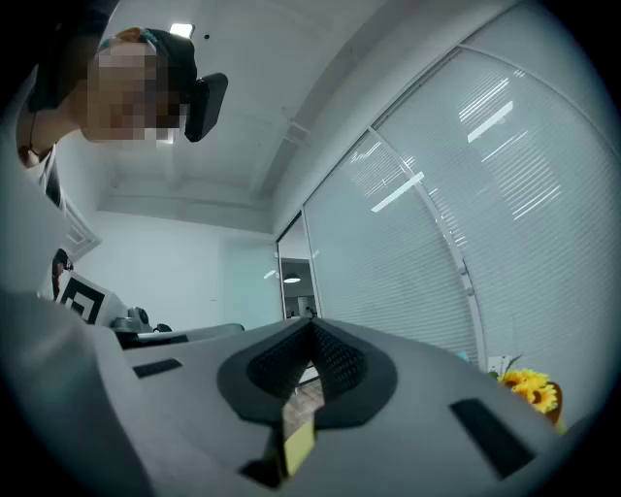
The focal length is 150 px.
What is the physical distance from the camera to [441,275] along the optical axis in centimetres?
49.3

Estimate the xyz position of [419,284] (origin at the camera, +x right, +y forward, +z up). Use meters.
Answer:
(0.495, 0.563, -0.178)

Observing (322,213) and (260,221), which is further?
(260,221)

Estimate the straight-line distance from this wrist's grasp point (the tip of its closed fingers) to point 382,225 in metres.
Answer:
0.783

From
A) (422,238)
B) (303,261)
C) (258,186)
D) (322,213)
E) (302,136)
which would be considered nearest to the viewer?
(422,238)

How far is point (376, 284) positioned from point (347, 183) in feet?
2.345

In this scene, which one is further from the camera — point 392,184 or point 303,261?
point 303,261

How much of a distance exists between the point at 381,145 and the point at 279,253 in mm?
1685

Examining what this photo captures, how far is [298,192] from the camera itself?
62.33 inches

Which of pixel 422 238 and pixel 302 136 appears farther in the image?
pixel 302 136

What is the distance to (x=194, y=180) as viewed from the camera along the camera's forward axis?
1.780 metres

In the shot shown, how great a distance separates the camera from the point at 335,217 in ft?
3.528

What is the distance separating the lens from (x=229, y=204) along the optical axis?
194.3 cm

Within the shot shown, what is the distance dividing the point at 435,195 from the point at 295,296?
3643 mm

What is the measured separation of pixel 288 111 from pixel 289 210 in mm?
1136

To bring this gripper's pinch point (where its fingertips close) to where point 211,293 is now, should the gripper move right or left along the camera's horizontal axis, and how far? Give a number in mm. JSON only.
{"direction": "left", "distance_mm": 1064}

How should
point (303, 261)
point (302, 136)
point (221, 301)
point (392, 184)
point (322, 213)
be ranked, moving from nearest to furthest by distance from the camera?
1. point (392, 184)
2. point (322, 213)
3. point (221, 301)
4. point (302, 136)
5. point (303, 261)

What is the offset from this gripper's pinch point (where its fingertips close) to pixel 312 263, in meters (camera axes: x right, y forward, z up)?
(0.028, 1.141, -0.100)

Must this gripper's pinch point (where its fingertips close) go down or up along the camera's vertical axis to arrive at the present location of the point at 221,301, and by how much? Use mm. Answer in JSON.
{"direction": "down", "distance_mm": 550}

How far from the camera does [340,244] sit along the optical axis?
1007 millimetres

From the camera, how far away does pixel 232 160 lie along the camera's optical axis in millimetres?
1713

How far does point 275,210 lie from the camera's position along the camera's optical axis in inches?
83.36

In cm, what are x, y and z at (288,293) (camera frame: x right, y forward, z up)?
(-55.0, 357.2, -121.1)

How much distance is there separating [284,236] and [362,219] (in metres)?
1.258

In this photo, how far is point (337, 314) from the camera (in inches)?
37.39

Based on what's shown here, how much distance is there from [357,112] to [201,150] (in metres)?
1.904

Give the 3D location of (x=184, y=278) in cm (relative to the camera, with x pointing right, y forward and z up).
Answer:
(-135.2, 127.4, -34.9)
